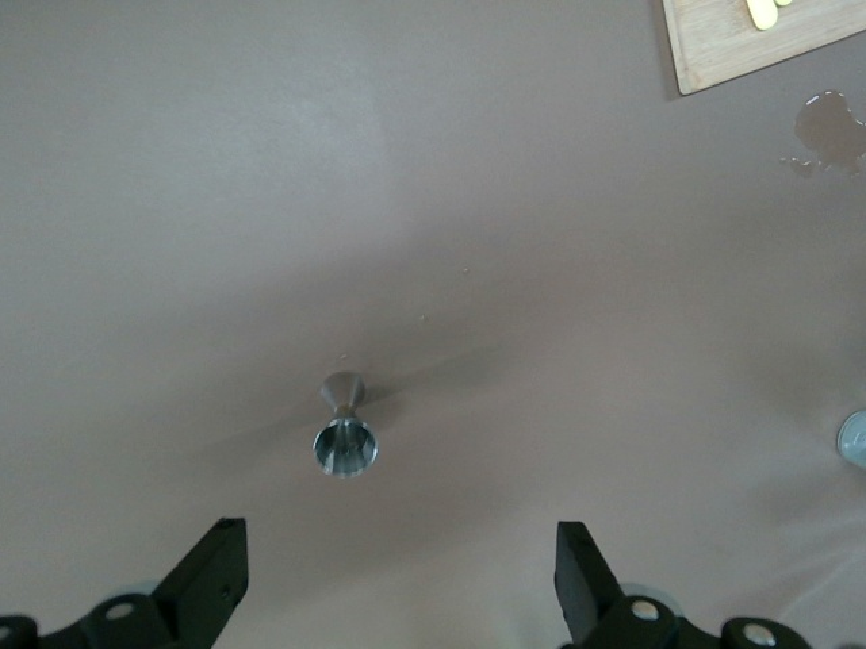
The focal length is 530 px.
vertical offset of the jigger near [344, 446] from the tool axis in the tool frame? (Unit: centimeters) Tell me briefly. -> Move 5.0 centimeters down.
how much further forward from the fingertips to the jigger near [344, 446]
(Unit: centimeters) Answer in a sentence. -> Projected onto the approach axis, the distance from the fingertips to the jigger near [344, 446] comes to 24.1 centimeters.
